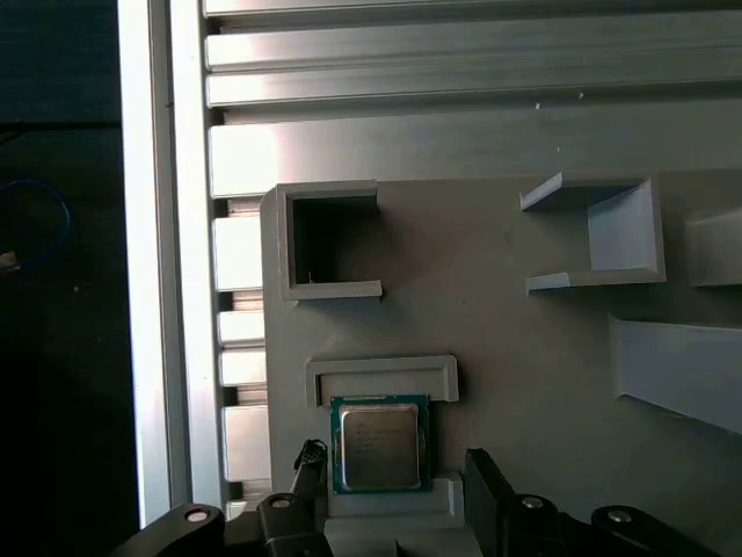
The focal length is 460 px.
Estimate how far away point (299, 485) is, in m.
0.125
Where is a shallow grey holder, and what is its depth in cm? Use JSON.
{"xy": [622, 205], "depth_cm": 16.4}
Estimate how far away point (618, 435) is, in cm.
18.7
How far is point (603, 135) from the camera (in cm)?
19.7
